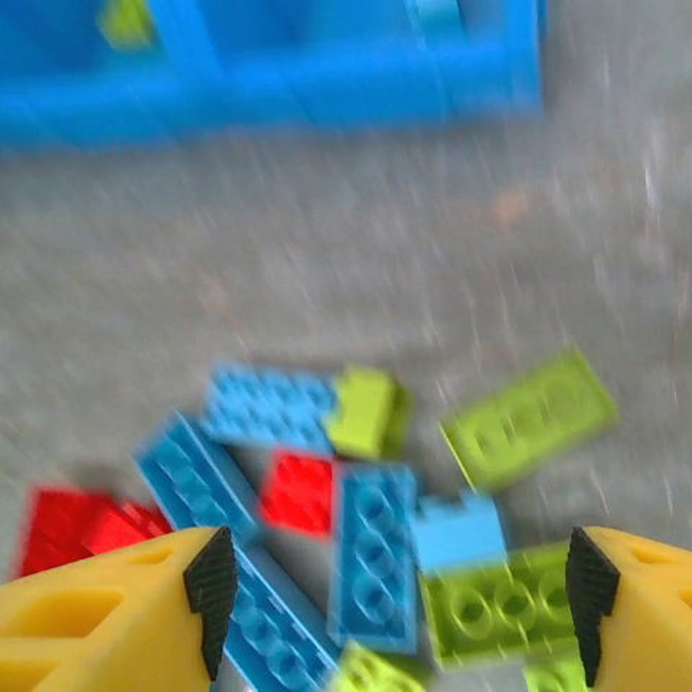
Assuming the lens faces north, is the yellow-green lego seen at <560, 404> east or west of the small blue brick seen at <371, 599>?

East.

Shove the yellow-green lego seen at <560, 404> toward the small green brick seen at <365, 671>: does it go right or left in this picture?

Left.

